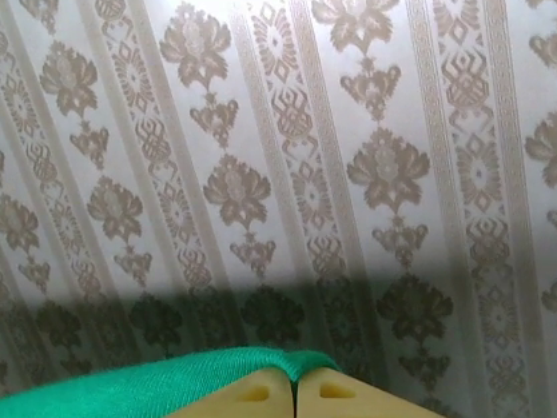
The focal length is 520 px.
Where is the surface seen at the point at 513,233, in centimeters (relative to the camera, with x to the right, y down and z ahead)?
(19.3, 2.0, 42.3)

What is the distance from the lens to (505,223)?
42.3 cm

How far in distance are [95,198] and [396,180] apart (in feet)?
1.011

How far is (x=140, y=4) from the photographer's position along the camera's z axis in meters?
0.447

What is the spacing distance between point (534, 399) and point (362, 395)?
476 millimetres

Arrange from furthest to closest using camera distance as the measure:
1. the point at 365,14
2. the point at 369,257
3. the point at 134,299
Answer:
1. the point at 134,299
2. the point at 369,257
3. the point at 365,14

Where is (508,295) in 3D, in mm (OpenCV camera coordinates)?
(198, 74, 445)

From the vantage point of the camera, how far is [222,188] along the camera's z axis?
19.38 inches

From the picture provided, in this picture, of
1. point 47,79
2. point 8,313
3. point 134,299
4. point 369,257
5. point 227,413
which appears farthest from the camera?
point 8,313

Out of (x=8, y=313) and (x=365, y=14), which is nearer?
(x=365, y=14)

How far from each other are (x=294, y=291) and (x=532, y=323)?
214mm

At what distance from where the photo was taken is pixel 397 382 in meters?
0.514

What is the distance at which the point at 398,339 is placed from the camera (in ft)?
1.626

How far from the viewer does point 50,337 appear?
651mm

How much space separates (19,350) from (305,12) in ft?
1.838

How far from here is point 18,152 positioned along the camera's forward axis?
55.3cm

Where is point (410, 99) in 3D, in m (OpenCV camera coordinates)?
(0.105, -0.087, 0.408)

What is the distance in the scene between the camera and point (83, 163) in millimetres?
531

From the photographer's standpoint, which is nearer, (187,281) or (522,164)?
(522,164)

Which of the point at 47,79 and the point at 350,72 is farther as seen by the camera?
the point at 47,79

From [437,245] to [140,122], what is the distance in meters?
0.293

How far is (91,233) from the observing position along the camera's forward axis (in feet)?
1.848

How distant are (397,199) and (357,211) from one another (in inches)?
1.45
